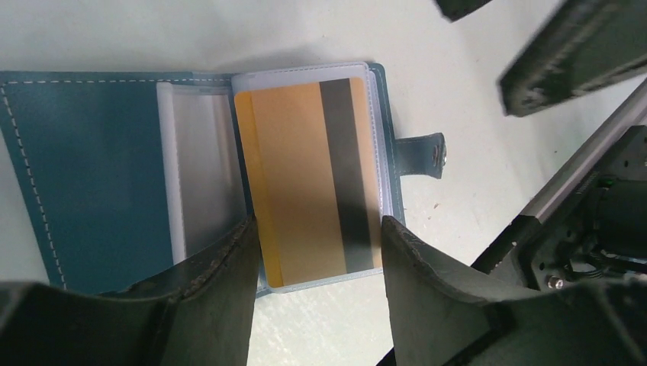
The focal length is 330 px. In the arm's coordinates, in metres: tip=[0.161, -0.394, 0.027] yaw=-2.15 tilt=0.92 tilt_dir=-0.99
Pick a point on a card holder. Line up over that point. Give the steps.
Card holder: pixel (82, 118)
Going straight down, the gripper lands at: (321, 223)
Gap right in the image ~ -0.090 m
Gap up in the image ~ 0.044 m
Image right, in the arm's axes = (cos(yaw), sin(yaw)) = (cos(-2.15), sin(-2.15)) = (-0.547, -0.837)
Image up, in the arm's axes = (-sin(yaw), cos(yaw)) = (0.837, -0.547)
Move = gap right * image right + gap up * image up = -0.090 * (-0.547, -0.837) + 0.044 * (0.837, -0.547) = (0.086, 0.051) m
Goal = tip + move = (0.161, -0.394) + (0.086, 0.051) = (0.247, -0.343) m
Length of the move = sqrt(0.086**2 + 0.051**2) = 0.100 m
Lined up before moving (within 0.02 m)? 0.100 >= 0.02, so no
